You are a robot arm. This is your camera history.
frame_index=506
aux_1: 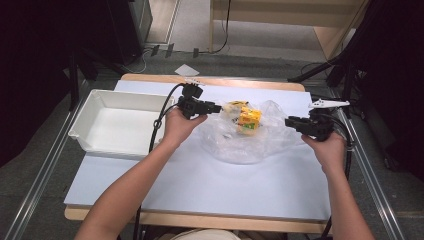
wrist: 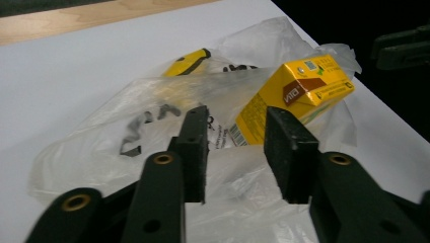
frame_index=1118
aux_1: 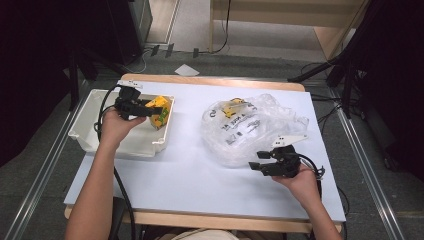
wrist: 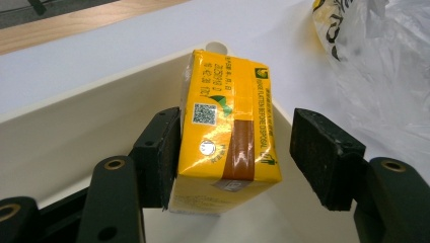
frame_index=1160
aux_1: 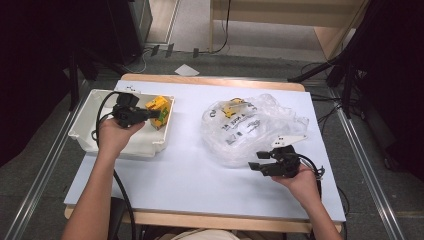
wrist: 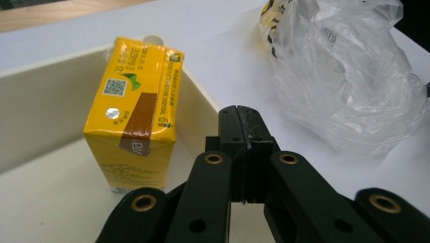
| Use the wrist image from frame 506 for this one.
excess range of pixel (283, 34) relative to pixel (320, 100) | 136 millimeters |
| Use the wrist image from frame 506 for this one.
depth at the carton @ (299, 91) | 159 millimeters |
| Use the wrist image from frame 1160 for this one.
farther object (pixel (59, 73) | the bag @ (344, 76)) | the bag @ (344, 76) |
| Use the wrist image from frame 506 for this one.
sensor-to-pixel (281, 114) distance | 97 millimeters |
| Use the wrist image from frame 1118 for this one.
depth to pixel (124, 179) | 61 millimeters |
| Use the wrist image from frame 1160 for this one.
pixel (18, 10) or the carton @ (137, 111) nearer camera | the carton @ (137, 111) |
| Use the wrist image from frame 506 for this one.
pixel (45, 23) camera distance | 262 millimeters |
